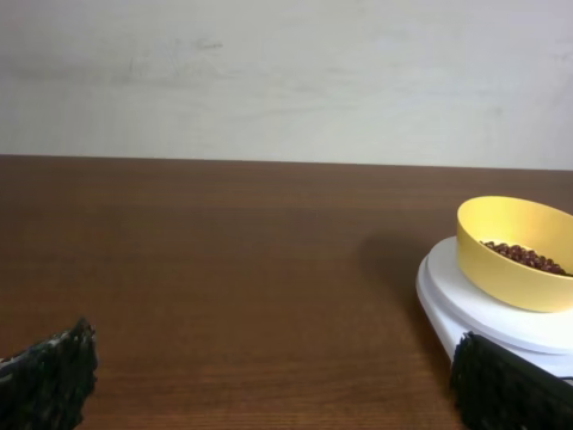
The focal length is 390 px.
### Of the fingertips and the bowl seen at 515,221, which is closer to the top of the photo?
the bowl seen at 515,221

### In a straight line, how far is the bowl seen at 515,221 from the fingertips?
around 35.0 centimeters

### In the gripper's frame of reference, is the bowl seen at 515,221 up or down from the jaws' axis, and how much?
down 9.3 centimeters

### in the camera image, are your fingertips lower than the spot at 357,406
no

